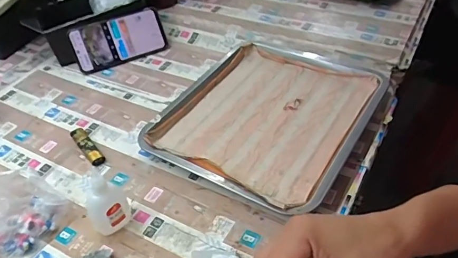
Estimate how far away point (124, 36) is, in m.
0.69
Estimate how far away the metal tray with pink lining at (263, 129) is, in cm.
56.6
